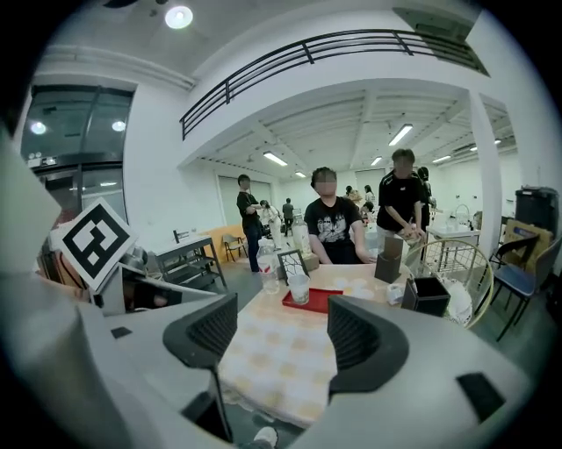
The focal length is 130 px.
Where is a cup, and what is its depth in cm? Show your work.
Pixel: (303, 281)
Opposite edges: (299, 274), (299, 303)
Span in the image = 303 − 274 = 29 px
True span ≈ 9.6 cm
Distance from the camera = focal length × true span ÷ span in the image = 130 × 9.6 ÷ 29 = 43.0 cm
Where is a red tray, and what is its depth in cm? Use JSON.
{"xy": [317, 302], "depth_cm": 39.5}
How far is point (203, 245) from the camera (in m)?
1.499
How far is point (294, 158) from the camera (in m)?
3.851
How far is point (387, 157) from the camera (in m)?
4.070
